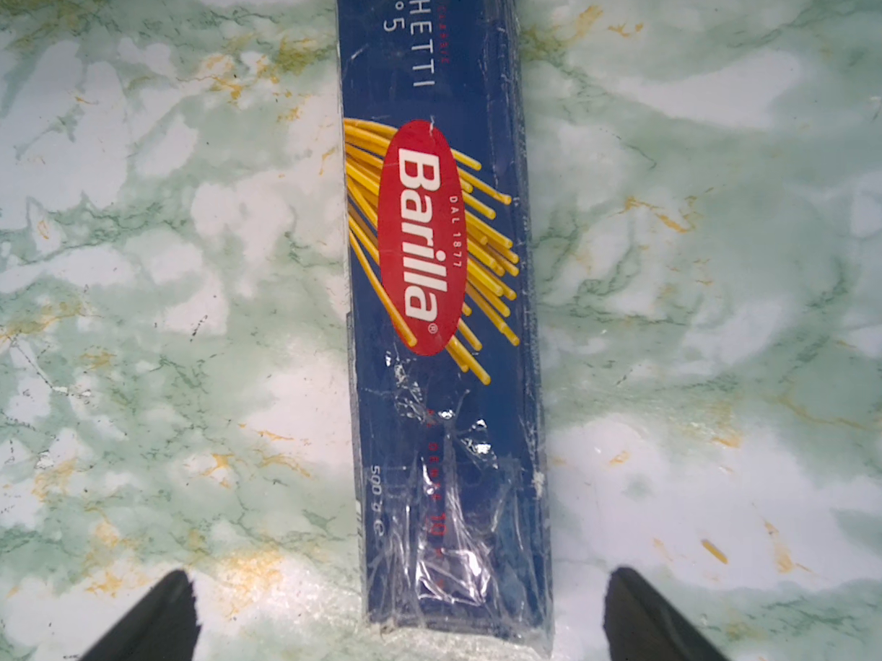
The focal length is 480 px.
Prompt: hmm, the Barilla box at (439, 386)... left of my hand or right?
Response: right

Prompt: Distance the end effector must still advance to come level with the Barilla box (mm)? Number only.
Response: 79

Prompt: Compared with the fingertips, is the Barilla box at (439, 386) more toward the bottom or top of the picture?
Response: top

